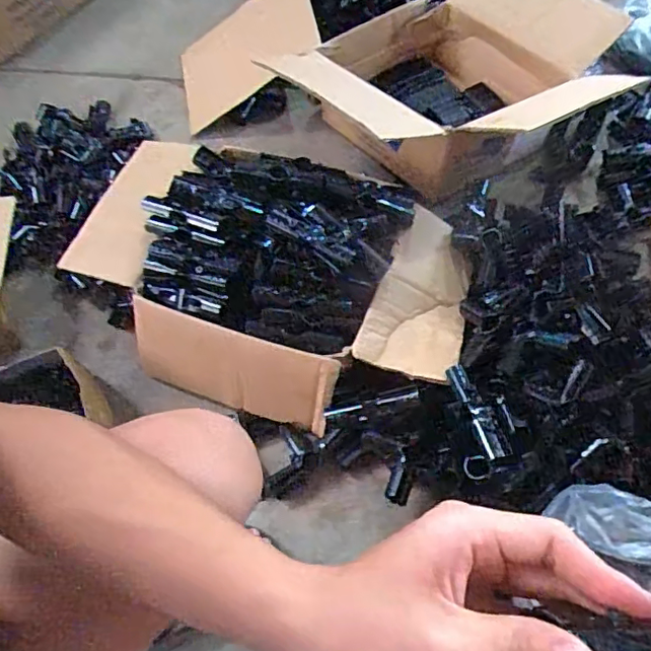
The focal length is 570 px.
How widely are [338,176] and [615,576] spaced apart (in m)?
0.691

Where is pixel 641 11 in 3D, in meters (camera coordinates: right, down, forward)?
(0.648, -0.644, 1.179)

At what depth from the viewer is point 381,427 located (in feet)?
2.512

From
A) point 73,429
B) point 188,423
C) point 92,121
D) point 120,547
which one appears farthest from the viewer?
point 92,121

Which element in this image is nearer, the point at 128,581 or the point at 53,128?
the point at 128,581

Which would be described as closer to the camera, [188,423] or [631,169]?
[188,423]

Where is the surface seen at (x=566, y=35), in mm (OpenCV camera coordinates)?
(434, -522, 1035)

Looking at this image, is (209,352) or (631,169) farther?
(631,169)

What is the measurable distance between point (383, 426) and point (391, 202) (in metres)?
0.317

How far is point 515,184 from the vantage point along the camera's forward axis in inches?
40.18

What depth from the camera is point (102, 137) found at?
3.620 feet

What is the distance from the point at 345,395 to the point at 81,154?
70.1 centimetres

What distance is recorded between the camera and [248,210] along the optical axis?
30.98 inches

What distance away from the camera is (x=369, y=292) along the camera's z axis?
0.756m

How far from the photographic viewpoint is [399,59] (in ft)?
3.627

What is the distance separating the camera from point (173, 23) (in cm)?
122.3

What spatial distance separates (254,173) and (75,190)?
1.295 ft

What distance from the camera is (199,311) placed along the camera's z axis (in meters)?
0.776

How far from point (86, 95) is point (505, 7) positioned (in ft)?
2.993

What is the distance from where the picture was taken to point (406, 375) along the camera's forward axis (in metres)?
0.741

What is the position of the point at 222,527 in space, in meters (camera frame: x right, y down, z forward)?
(-0.052, 0.103, 0.292)

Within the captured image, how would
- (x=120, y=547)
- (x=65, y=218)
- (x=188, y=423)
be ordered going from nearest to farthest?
(x=120, y=547)
(x=188, y=423)
(x=65, y=218)

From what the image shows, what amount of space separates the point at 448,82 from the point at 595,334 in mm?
637
